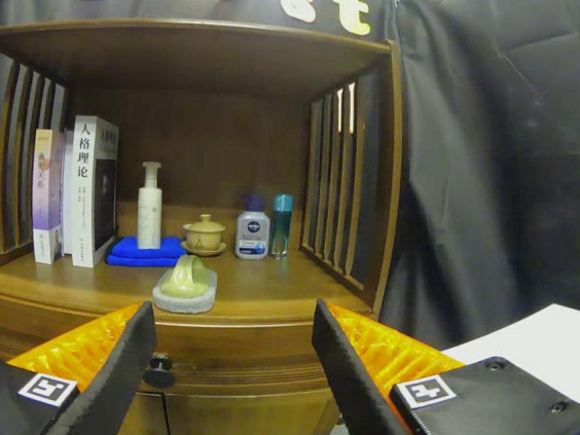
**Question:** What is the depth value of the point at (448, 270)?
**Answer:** 97.8 cm

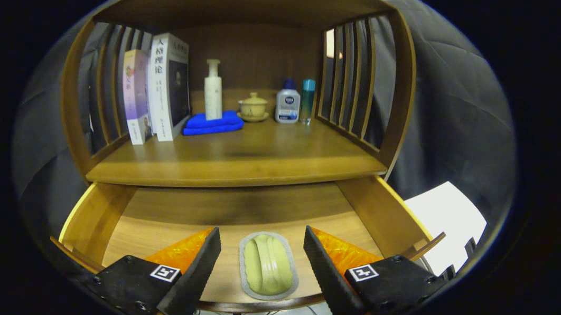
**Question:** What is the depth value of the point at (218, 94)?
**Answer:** 36.3 cm

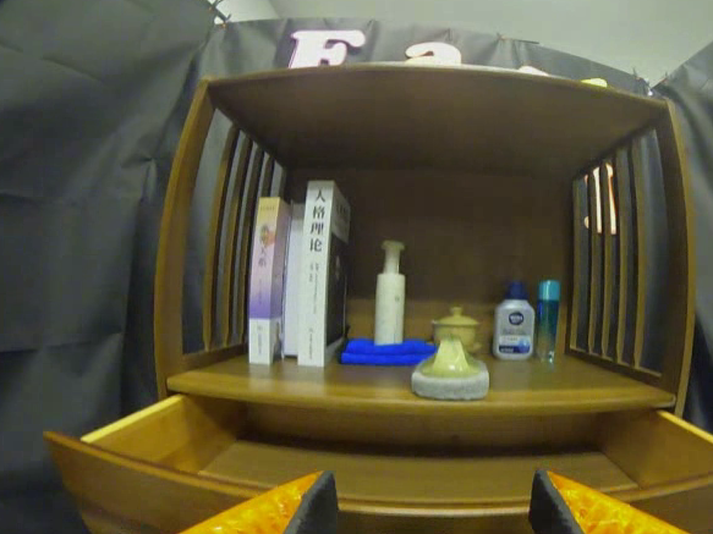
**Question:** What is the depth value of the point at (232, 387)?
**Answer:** 35.4 cm

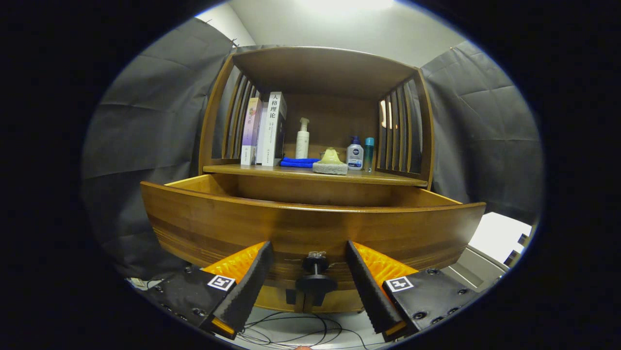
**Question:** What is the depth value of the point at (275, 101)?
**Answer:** 40.5 cm

